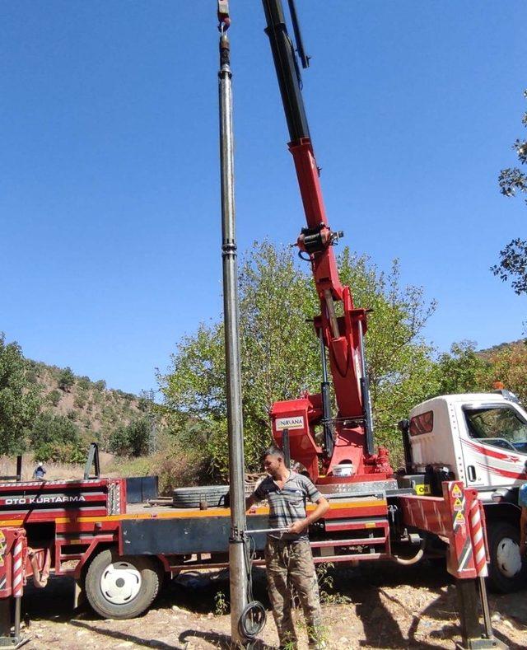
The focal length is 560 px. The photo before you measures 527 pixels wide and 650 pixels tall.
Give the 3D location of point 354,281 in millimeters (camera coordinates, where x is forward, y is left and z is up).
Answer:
(20812, -3394, 1628)

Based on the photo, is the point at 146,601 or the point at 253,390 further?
the point at 253,390

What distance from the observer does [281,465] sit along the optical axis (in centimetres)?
515

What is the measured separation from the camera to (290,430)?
8.72 m

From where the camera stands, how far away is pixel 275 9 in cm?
841

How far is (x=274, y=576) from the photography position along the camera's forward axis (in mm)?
5117

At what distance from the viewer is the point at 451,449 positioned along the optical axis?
7.91 meters

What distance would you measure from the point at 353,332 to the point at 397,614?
13.5 feet

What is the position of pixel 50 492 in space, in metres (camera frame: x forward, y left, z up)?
(7.23, 2.76, -2.17)

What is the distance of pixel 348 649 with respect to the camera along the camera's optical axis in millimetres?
5594

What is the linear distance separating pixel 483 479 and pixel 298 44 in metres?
7.08

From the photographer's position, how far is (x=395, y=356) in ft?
63.7

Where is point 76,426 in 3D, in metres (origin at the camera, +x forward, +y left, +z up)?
(61.31, 20.59, -11.13)

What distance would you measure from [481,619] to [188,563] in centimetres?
350

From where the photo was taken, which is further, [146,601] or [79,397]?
[79,397]

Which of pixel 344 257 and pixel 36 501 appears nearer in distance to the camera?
pixel 36 501

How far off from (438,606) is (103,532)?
4254mm

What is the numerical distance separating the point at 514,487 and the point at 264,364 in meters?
12.1

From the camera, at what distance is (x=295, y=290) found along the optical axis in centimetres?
1997

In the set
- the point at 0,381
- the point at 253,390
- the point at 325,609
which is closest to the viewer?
the point at 325,609

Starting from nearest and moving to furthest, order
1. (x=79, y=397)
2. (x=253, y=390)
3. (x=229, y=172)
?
(x=229, y=172), (x=253, y=390), (x=79, y=397)

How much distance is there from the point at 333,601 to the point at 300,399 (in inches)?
121

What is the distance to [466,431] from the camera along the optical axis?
792cm
